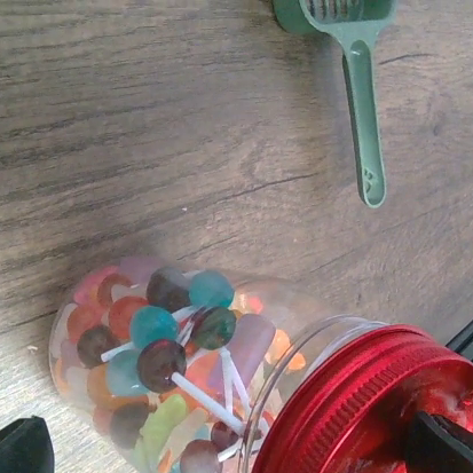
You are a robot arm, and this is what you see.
(1) Is a leftward move in the image the correct choice for getting from the jar to the lid?
Solution: no
(2) Suppose the jar gets carried past the lid to its far side. Would it go left or right across the image?
Solution: right
